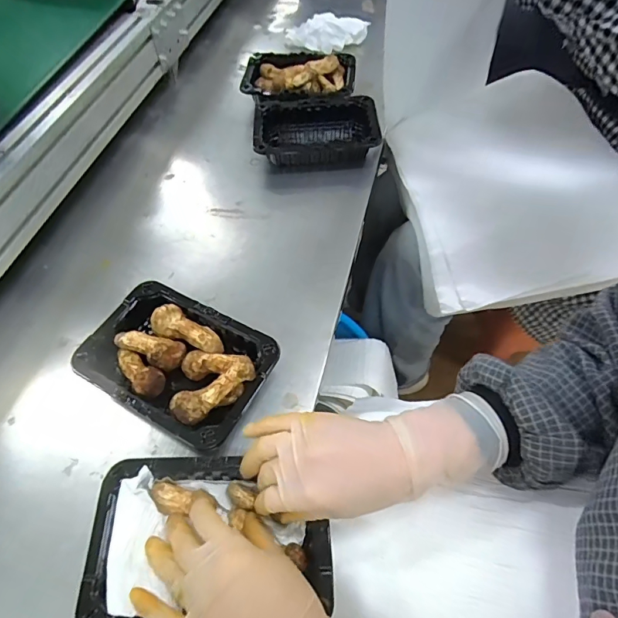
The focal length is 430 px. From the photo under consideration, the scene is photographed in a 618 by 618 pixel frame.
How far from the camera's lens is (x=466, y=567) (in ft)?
1.084

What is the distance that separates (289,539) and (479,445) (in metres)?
0.174

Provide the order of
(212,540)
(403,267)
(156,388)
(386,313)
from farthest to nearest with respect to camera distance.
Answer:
1. (386,313)
2. (403,267)
3. (156,388)
4. (212,540)

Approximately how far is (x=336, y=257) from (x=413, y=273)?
0.563ft

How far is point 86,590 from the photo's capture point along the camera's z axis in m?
0.320

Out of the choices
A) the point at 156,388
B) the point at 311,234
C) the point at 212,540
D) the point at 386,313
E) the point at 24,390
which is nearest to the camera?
the point at 212,540

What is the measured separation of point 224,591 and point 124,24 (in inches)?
32.48

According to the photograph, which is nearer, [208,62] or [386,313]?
[386,313]

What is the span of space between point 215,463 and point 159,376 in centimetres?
11.5

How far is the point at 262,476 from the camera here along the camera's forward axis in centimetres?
34.1

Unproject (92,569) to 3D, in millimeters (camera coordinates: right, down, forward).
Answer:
(-165, 198, 328)

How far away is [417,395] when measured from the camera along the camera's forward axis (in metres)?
1.061

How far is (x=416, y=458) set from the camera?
315 millimetres

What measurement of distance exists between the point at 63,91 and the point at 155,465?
0.524m

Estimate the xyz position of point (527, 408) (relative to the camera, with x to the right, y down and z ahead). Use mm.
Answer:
(160, 73, 318)

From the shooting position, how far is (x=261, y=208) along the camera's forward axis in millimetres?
618

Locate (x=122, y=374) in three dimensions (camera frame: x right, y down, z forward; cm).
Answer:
(-19.2, 6.8, 44.4)

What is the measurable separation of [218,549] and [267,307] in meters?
0.269

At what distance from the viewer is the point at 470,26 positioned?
59.2 centimetres

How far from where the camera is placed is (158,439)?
1.422ft

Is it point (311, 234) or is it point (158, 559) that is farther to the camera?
point (311, 234)

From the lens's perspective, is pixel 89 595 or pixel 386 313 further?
pixel 386 313

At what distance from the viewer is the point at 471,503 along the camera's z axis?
36.3 cm
